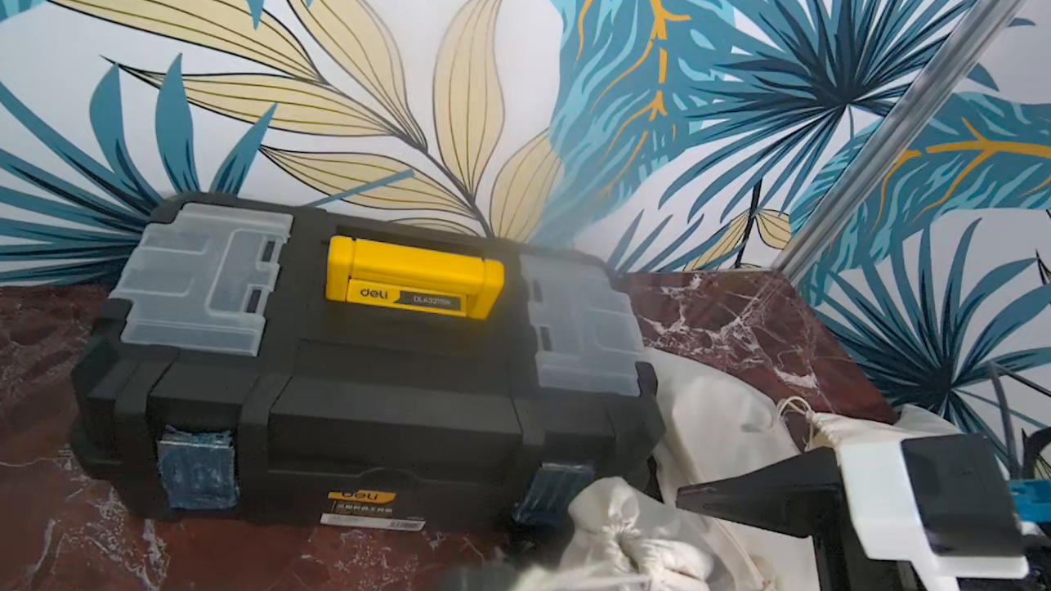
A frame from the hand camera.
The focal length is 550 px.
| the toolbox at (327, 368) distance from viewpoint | 36.2 cm. |
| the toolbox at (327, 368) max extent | 38.8 cm. |
